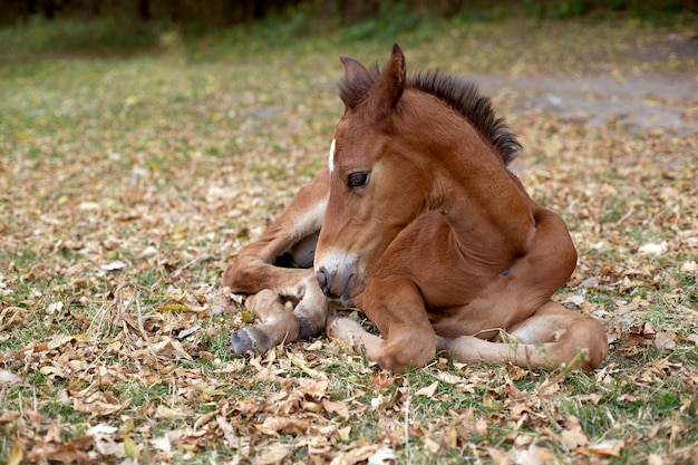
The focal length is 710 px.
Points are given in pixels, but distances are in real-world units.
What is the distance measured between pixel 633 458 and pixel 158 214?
582cm

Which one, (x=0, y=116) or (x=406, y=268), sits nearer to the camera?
(x=406, y=268)

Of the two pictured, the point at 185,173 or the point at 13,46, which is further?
the point at 13,46

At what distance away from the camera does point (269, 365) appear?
389cm

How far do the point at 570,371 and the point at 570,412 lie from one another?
0.33m

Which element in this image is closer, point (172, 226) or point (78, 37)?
point (172, 226)

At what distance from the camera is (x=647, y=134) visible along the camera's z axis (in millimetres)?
9469

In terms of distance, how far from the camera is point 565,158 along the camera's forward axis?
9.00 metres

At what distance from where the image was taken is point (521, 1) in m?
23.1

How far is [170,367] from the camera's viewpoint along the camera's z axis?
3877 mm

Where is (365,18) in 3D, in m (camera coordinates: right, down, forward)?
(0.56, -7.35, 24.47)

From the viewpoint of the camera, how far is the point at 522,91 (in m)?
13.4

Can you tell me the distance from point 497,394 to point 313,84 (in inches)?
517

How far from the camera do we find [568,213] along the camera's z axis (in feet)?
22.2

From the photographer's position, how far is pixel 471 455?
9.78 feet

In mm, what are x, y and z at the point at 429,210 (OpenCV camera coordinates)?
(407, -112, 3586)

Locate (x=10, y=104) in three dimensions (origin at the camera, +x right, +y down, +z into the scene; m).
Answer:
(-7.36, -2.79, 15.48)

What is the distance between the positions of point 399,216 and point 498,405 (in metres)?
1.00

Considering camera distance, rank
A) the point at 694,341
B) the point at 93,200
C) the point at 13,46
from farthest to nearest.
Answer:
the point at 13,46 → the point at 93,200 → the point at 694,341

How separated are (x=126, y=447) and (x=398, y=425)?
1.19 metres

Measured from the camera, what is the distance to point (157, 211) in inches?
305

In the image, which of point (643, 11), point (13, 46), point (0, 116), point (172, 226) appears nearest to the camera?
point (172, 226)

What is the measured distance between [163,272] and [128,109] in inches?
389
